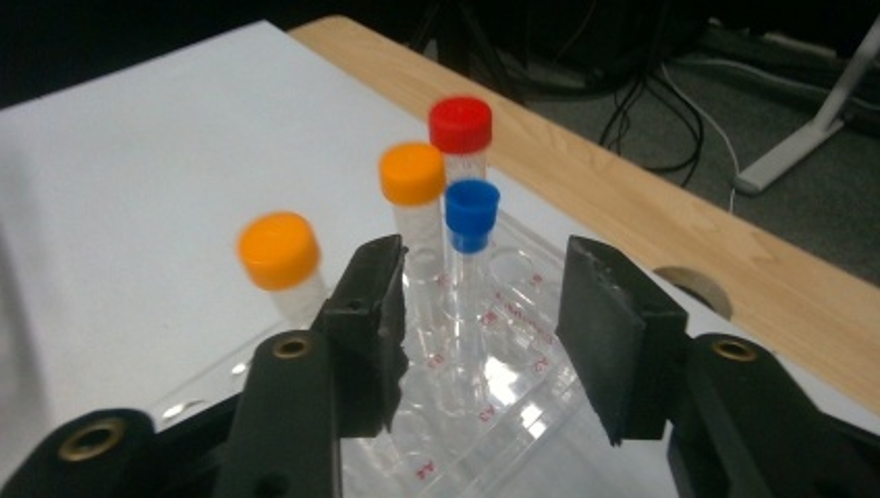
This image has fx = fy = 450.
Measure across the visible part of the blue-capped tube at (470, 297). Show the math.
Physical size ≈ 1.7 cm
Edge pixels: (445, 297), (490, 298)
Size in the image = √((490 − 445)² + (298 − 297)²) = 45 px
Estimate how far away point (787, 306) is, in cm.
25.3
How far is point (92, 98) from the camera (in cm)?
44.6
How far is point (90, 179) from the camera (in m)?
0.354
